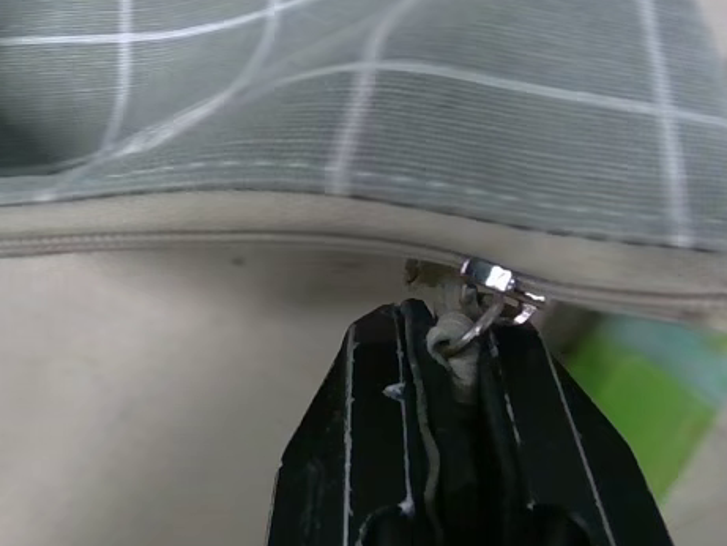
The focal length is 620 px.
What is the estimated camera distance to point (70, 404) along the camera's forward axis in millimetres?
134

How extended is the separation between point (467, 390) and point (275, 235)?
1.12 inches

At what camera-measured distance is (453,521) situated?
0.06 m

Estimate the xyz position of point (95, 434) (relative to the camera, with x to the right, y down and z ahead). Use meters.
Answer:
(-0.056, 0.034, 0.132)

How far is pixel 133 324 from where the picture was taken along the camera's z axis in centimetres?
13.7

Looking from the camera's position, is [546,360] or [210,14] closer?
[546,360]

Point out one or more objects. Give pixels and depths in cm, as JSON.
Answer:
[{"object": "grey pouch", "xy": [723, 267], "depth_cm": 6.7}]

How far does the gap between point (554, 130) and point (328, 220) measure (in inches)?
1.15

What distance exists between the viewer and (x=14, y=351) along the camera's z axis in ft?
0.46

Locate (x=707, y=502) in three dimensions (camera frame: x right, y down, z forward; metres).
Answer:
(0.061, 0.041, 0.111)

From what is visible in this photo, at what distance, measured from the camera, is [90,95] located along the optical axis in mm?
135

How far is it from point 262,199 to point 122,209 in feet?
0.06

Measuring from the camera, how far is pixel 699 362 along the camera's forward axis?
107 millimetres

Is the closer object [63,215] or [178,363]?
[63,215]

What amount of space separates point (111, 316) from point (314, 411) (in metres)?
0.09

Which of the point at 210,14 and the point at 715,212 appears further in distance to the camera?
the point at 210,14

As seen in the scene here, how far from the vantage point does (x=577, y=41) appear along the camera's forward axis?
8.2cm

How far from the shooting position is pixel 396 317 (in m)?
0.07
